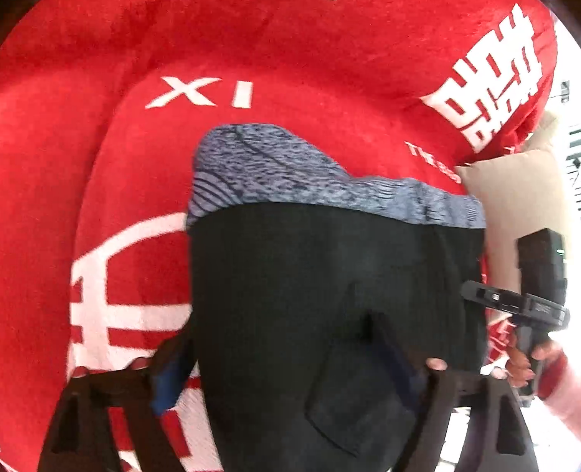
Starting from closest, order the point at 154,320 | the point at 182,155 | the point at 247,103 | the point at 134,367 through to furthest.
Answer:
the point at 134,367 → the point at 154,320 → the point at 182,155 → the point at 247,103

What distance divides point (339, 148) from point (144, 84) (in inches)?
8.77

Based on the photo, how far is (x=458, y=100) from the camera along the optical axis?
0.271 m

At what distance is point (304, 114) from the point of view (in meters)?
0.238

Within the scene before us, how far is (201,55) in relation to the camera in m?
0.189

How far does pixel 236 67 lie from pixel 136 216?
0.201 meters

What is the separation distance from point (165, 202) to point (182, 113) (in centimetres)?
9.3

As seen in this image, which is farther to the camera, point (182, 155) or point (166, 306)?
point (182, 155)

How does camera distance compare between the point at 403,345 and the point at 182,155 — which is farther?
the point at 182,155

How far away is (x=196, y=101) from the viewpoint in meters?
0.185

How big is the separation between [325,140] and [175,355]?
9.15 inches

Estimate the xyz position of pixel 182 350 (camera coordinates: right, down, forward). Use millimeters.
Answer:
(-40, 42, 74)

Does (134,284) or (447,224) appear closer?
(134,284)

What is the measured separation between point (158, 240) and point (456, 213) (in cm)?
23.8

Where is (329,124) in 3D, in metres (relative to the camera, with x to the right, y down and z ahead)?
(0.045, -0.129, 0.249)

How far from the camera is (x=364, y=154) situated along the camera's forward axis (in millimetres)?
258

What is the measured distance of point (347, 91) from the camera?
0.272 m

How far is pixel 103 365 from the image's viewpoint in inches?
3.89

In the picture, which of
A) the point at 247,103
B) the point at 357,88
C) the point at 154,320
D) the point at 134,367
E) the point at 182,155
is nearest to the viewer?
the point at 134,367

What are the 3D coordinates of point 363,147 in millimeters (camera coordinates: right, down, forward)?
(89, -108, 262)

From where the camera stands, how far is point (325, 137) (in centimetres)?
23.7

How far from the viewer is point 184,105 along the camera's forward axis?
0.179 m

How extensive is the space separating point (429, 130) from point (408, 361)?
0.431 metres
